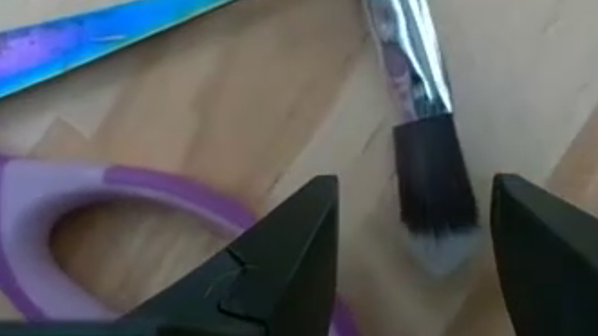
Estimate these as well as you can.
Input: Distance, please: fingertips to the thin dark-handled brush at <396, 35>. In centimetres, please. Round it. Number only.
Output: 3
